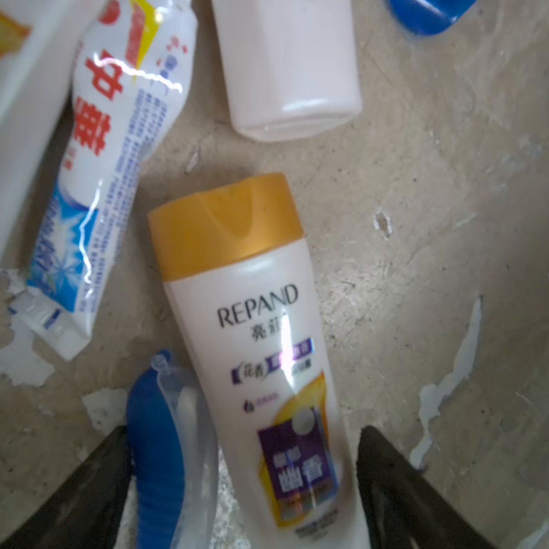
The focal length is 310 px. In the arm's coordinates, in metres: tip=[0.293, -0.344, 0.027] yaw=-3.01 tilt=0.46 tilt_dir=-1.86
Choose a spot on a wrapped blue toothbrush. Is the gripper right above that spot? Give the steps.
Wrapped blue toothbrush: pixel (153, 451)
Spot straight below the gripper: (245, 445)
Gap right in the image ≈ -0.028 m
Gap up in the image ≈ 0.005 m
Image right, in the arm's axes = (cos(yaw), sin(yaw)) = (cos(-3.01), sin(-3.01)) = (-0.991, -0.131)
Image up, in the arm's axes = (-sin(yaw), cos(yaw)) = (0.131, -0.991)
Move = gap right × image right + gap up × image up = -0.028 × (-0.991, -0.131) + 0.005 × (0.131, -0.991) = (0.028, -0.001) m
Target = tip + move = (0.293, -0.344) + (0.028, -0.001) = (0.321, -0.345) m
Distance to move = √(0.028² + (-0.001)²) = 0.028 m
Lined up (within 0.02 m)? 0.028 ≥ 0.02, so no
